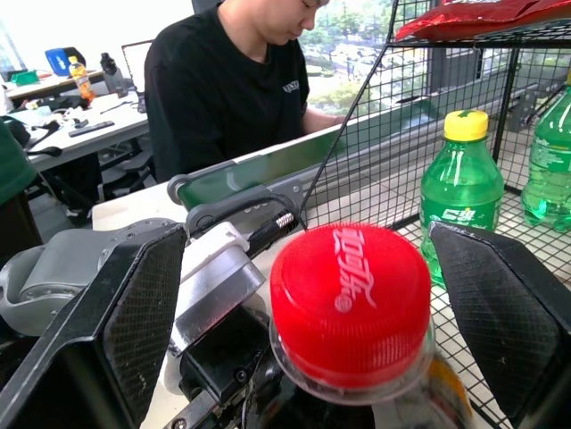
Estimate depth: the person at (240, 81). In centimeters, please. Answer in a sentence. The depth of the person at (240, 81) is 75.8 cm.
Give the range difference of pixel (36, 153) relative to pixel (186, 309). In centimeters, please. Answer in a sentence. The depth of pixel (36, 153) exceeds that of pixel (186, 309) by 95.7 cm.
The person at (240, 81) from pixel (194, 384), distance in centimeters? Answer in a sentence. Measured point to point, the person at (240, 81) and pixel (194, 384) are 71.9 cm apart.
Pixel (239, 119) — depth in centimeters? Answer in a sentence. From the look of it, pixel (239, 119) is 78.3 cm from the camera.
Is pixel (278, 189) farther from the camera than pixel (194, 384)? Yes.
